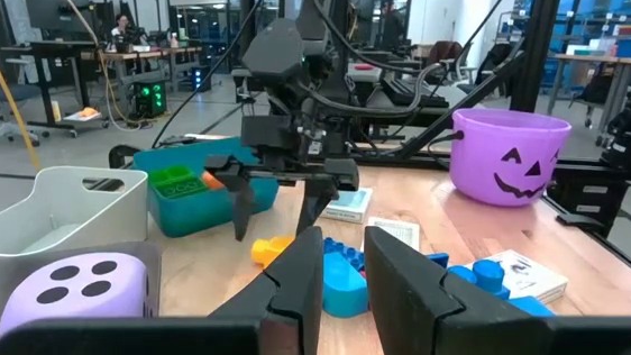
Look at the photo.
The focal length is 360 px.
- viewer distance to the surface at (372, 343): 32 cm.
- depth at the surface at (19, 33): 351 cm.
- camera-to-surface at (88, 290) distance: 23 cm.
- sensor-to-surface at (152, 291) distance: 28 cm.
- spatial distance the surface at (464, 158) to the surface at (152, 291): 50 cm.
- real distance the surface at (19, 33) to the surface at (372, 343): 466 cm.
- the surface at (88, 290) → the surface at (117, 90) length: 510 cm.
